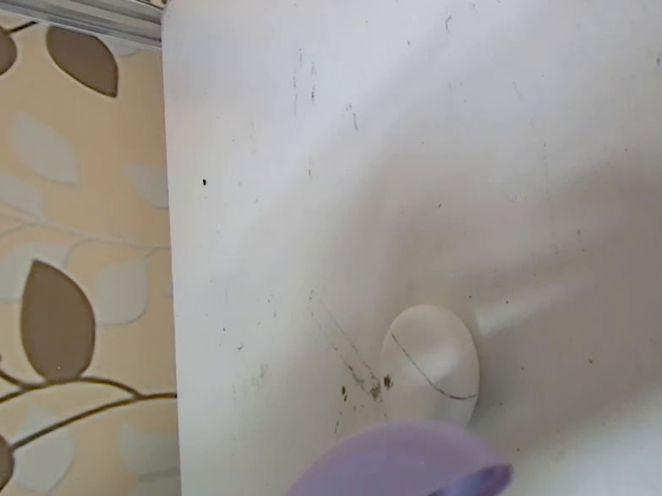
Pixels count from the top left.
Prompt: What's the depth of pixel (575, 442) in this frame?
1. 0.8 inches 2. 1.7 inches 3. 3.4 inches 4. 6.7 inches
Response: 4

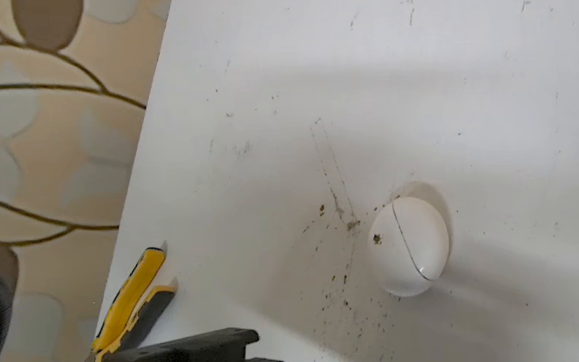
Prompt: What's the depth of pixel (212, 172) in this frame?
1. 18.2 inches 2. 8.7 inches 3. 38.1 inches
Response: 1

